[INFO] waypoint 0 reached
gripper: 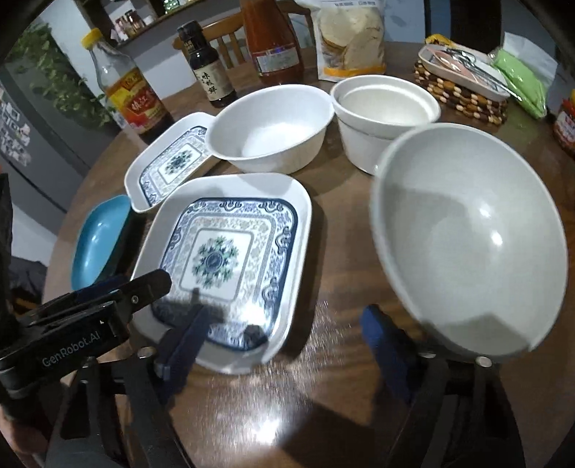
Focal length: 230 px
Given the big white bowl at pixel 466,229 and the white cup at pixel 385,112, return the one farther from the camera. The white cup.
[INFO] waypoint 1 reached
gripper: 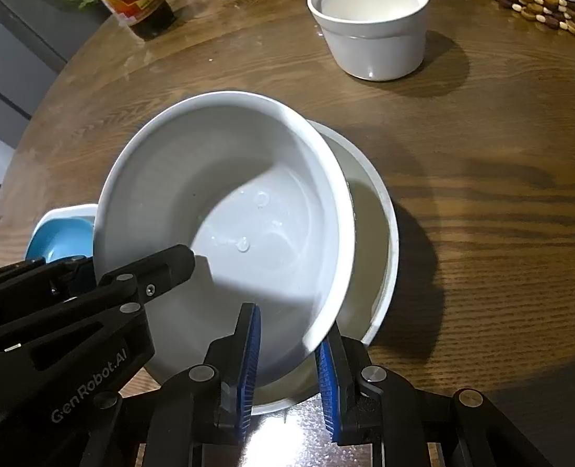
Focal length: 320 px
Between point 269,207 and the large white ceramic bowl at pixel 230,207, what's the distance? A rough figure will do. Roughly 2 cm.
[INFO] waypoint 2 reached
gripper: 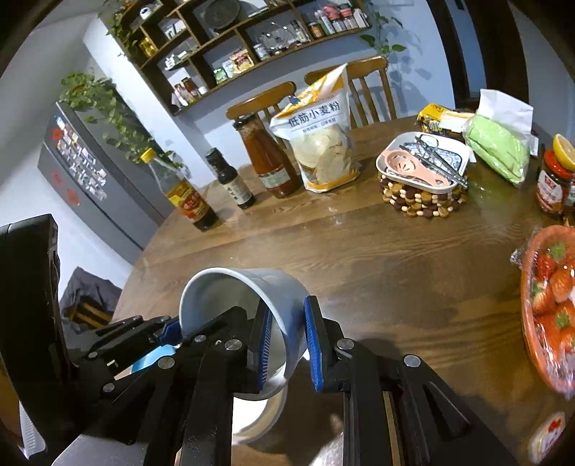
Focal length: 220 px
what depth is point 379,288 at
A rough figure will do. Roughly 25 cm.
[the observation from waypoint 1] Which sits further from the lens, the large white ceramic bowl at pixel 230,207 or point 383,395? The large white ceramic bowl at pixel 230,207.
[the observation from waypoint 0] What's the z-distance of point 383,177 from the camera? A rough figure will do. Roughly 10 cm.
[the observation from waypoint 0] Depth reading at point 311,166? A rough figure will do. Roughly 20 cm.
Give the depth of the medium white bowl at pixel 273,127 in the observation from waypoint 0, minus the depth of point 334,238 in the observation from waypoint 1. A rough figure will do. 12 cm.
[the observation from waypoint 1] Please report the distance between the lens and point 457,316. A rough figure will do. Roughly 15 cm.
